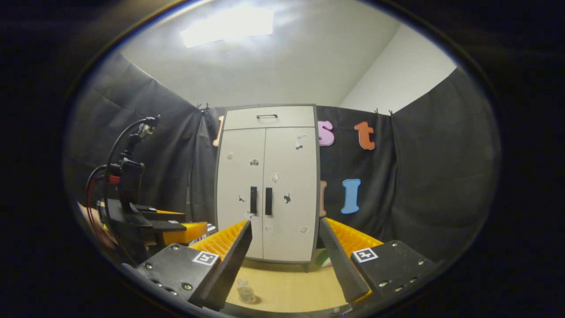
what depth is pixel 198,90 at
[centimetres]

Approximately 199.6 cm

what depth is pixel 237,207 at
[centimetres]

Approximately 66.8 cm

what depth is pixel 269,236 at
[centimetres]

Approximately 61.0 cm

what depth is pixel 349,191 at
[centimetres]

Approximately 95.3 cm

what depth is pixel 364,193 at
[centimetres]

Approximately 93.3 cm

what depth is pixel 369,165 at
[centimetres]

Approximately 96.7 cm

Could you check if pixel 333,122 is closer to the camera than 63 cm?

No

How far is pixel 369,165 to pixel 364,193? [centimetres]

Approximately 25.5 cm

